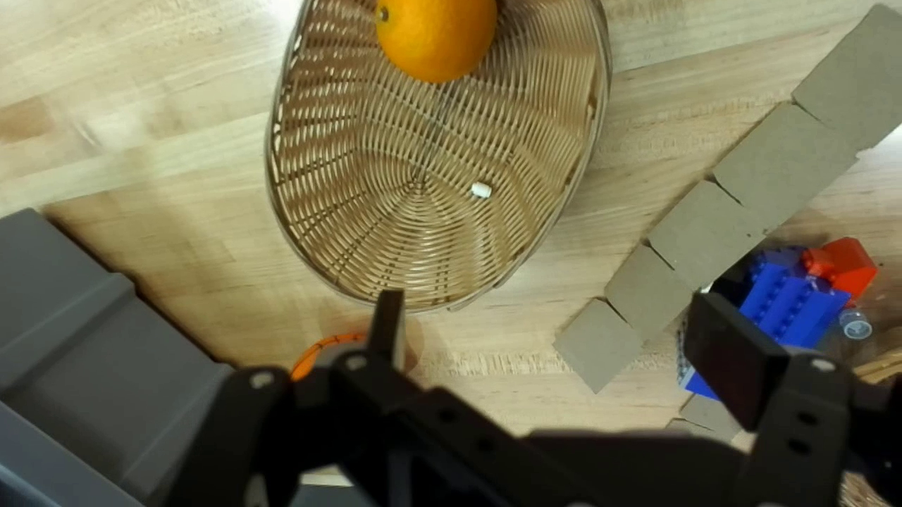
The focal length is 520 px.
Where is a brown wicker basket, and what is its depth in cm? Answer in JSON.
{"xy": [423, 246], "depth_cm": 34.3}
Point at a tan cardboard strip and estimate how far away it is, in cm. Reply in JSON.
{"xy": [704, 224], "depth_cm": 28.6}
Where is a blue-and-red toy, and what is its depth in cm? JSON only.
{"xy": [792, 305], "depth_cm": 27.0}
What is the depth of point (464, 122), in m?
0.30
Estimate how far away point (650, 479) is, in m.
0.08
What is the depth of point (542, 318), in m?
0.37
